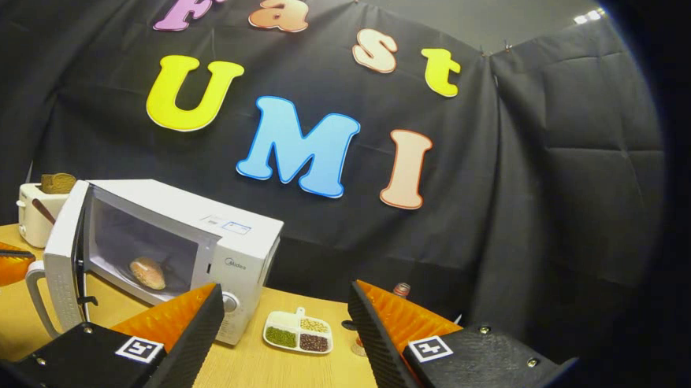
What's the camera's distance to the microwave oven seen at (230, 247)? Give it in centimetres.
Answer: 32
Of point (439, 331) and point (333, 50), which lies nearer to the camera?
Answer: point (439, 331)
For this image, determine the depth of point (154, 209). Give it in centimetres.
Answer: 33
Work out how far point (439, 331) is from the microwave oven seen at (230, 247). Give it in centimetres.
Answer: 30
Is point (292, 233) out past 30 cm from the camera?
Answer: Yes
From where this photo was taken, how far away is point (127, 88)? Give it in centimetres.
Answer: 58
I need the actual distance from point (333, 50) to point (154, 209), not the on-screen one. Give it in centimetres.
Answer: 84
